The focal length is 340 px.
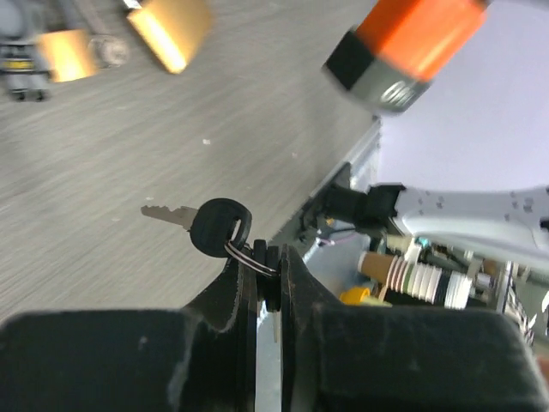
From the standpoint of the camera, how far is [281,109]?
16.99 inches

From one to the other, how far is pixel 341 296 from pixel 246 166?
0.609 meters

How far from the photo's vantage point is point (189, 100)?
298 mm

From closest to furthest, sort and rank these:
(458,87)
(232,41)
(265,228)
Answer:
(232,41)
(265,228)
(458,87)

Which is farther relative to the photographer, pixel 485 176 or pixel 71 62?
pixel 485 176

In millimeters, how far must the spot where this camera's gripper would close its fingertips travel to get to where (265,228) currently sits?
323

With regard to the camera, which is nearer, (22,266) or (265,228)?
(22,266)

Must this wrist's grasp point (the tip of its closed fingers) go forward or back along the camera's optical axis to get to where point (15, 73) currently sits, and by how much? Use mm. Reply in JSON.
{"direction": "forward", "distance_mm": 27}

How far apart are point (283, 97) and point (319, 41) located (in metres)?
0.114

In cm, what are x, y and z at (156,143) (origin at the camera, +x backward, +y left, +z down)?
(-28.0, 9.9, -5.3)

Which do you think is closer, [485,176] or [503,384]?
[503,384]

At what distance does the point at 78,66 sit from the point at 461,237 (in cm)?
53.3

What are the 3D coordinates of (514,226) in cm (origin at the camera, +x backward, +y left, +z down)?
(-44.8, -32.2, 2.5)

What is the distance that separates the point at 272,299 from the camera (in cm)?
11.4

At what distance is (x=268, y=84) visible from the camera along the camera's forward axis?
0.392m

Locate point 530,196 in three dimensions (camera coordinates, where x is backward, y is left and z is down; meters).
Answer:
(-0.448, -0.343, -0.015)

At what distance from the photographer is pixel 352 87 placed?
0.363 ft

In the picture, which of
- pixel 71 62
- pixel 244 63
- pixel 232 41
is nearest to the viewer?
pixel 71 62

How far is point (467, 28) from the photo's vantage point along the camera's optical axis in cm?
10.4

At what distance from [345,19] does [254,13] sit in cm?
24.2

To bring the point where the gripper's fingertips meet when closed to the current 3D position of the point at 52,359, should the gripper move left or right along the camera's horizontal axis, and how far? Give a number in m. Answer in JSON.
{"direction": "left", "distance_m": 0.017}

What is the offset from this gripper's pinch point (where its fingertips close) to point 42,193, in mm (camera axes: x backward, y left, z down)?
(-64, 146, -27)

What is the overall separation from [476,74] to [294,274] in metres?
0.737

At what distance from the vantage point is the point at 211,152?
33.9 cm

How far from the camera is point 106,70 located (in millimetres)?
229

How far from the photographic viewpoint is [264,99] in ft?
1.294

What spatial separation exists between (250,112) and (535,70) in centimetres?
57.0
